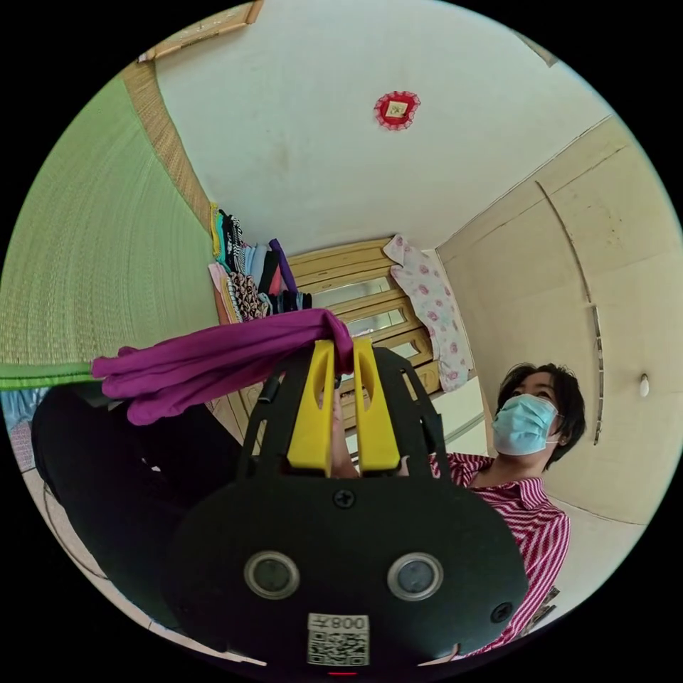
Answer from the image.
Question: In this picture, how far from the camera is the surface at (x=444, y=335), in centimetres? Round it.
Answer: Somewhere near 219 centimetres.

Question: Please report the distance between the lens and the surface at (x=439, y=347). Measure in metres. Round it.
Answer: About 2.18 metres.

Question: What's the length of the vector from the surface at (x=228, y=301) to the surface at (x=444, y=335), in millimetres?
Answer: Looks like 2194 millimetres.

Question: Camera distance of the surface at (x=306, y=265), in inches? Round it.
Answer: That's 82 inches.

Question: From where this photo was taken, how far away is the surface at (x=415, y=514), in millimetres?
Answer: About 42 millimetres.

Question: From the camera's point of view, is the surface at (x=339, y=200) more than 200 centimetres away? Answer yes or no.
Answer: no

